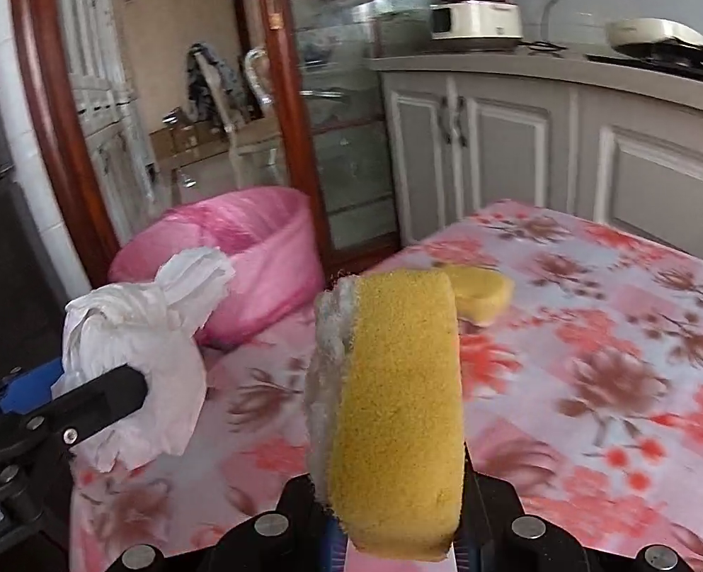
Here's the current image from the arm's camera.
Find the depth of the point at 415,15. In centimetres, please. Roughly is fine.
The camera is separated from the point at 415,15 by 138 centimetres.
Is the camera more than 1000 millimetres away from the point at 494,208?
No
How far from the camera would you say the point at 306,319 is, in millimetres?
From the viewpoint of this photo, the point at 306,319 is 406 millimetres away.
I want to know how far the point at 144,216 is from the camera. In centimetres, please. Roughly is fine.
The point at 144,216 has a depth from the camera of 258 centimetres.
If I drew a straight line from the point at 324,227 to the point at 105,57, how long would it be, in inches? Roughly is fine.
The actual distance between the point at 324,227 and the point at 105,57 is close to 79 inches.
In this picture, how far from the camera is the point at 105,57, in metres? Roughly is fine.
The point at 105,57 has a depth from the camera of 2.13 metres.
